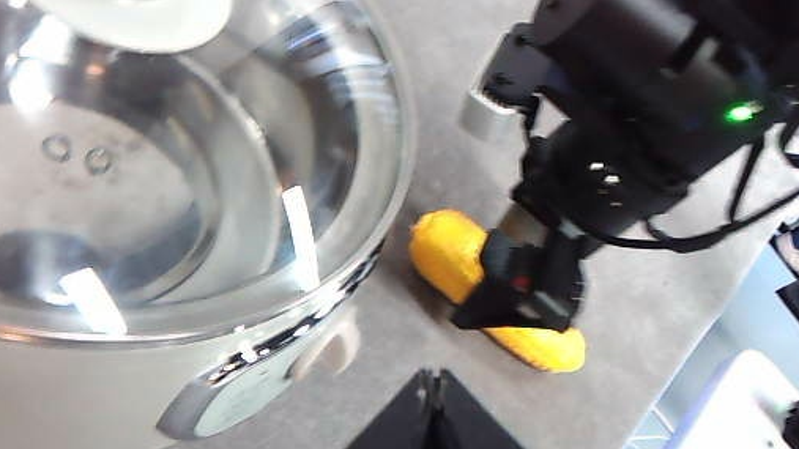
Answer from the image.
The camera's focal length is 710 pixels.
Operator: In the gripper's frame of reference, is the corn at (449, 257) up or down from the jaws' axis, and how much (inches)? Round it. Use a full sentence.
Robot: The up/down offset of the corn at (449, 257) from the tool axis, in the tool frame, is 3 in down.
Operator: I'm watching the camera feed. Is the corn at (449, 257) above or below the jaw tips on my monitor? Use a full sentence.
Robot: In the picture, the corn at (449, 257) is above the jaw tips.
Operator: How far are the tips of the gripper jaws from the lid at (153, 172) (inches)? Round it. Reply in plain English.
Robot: Straight-line range from the fingertips to the lid at (153, 172): 11 in.
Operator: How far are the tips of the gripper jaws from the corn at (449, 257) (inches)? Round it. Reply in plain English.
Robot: Straight-line range from the fingertips to the corn at (449, 257): 11 in.
